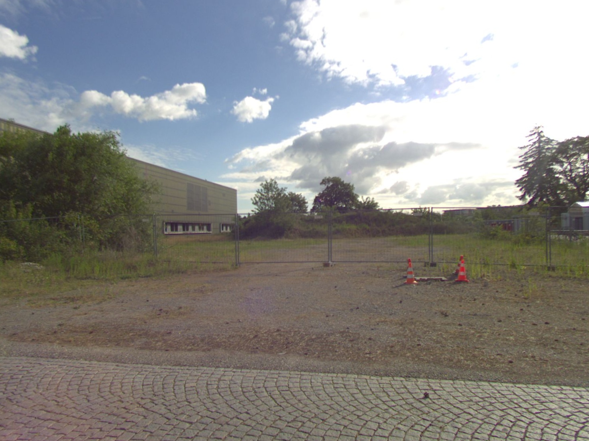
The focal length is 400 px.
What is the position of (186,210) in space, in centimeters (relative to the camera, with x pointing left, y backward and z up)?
(1750, -6397, 158)

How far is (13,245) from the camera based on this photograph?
1374 cm

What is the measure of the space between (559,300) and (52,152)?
797 inches

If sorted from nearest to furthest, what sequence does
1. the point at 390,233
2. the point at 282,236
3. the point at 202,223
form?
the point at 282,236
the point at 390,233
the point at 202,223

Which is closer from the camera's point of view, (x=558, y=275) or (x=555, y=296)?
(x=555, y=296)

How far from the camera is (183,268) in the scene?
1359cm

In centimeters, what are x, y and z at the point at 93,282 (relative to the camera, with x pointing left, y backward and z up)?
(600, -1172, -179)

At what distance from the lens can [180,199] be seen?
204 ft

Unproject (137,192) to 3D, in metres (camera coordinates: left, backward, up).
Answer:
(8.91, -22.46, 1.55)

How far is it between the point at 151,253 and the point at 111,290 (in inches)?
386

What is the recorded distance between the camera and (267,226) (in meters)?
53.9

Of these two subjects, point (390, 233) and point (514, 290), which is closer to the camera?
point (514, 290)

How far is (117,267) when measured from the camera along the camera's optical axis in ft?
44.3

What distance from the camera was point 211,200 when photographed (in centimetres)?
7497

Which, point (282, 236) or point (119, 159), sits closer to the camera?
point (119, 159)

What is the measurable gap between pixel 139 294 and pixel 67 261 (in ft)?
26.0

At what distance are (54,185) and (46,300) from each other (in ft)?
35.9

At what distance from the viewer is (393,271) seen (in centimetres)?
1250

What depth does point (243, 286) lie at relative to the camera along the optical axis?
10.2 metres

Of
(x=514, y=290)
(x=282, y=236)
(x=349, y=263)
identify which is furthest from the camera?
(x=282, y=236)

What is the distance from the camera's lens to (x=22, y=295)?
9309 mm

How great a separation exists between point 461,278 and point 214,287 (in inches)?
241

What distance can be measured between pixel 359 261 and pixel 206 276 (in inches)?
261
